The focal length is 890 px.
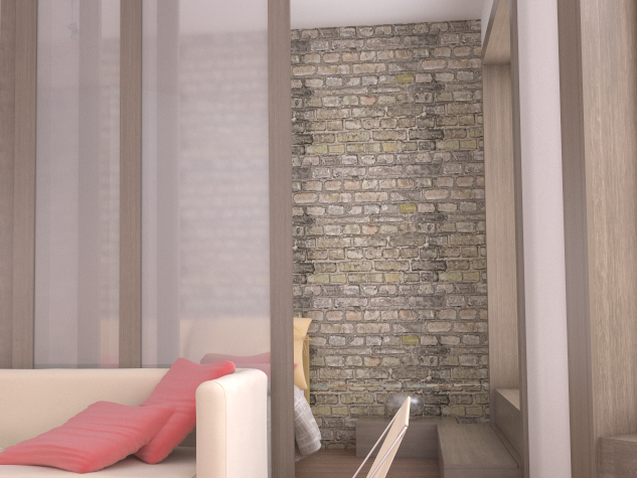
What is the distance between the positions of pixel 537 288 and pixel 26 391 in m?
2.25

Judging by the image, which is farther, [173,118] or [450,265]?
[450,265]

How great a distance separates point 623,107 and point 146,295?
2238mm

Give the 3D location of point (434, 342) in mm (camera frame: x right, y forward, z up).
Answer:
(866, 6684, -777)

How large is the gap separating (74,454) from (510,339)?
385 cm

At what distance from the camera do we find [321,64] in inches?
275

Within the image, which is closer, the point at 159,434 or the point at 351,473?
the point at 159,434

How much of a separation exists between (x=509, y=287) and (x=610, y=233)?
8.45 feet

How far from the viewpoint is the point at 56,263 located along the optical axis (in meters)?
4.17

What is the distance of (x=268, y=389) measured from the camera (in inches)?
156

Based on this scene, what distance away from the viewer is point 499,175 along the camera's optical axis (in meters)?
6.31

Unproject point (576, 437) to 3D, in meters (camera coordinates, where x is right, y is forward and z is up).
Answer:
(1.04, 3.60, -0.80)

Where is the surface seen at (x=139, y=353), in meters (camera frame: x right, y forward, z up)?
(-0.81, 4.03, -0.52)

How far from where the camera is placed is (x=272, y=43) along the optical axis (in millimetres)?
4090

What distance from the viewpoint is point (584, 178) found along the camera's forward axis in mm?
3635

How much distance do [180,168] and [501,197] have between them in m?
2.91

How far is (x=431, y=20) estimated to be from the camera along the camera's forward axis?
6.89 m

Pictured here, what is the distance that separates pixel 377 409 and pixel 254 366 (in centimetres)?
290

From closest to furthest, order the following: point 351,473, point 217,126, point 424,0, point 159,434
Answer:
point 159,434, point 217,126, point 351,473, point 424,0

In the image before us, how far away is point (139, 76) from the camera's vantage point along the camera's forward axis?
4148 mm

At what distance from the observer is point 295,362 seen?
255 inches

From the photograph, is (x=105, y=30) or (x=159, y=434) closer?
(x=159, y=434)

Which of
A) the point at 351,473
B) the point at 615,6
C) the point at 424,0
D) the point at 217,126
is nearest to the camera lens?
the point at 615,6
